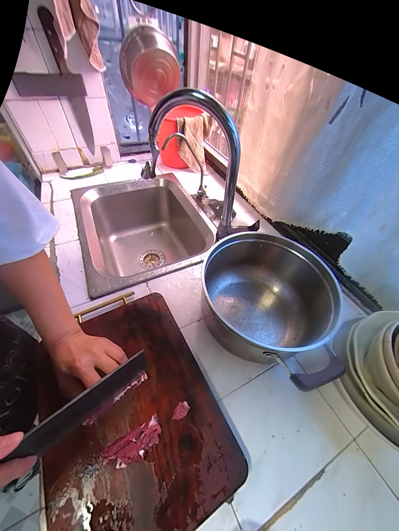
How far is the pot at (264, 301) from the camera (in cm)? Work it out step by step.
Edge pixels: (297, 243), (298, 388)
Physical size across the line of sight ≈ 30.2 cm
Size in the image = √((298 - 297)² + (388 - 243)²) = 145 px
Focal length ≈ 200 px
Depth = focal length · physical size / size in the image = 200 · 30.2 / 145 = 41.7 cm
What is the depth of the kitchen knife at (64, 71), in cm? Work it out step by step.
Edge pixels: (41, 5), (94, 151)
Physical size across the line of sight ≈ 52.1 cm
Size in the image = √((94 - 41)² + (151 - 5)²) = 155 px
Depth = focal length · physical size / size in the image = 200 · 52.1 / 155 = 67.2 cm
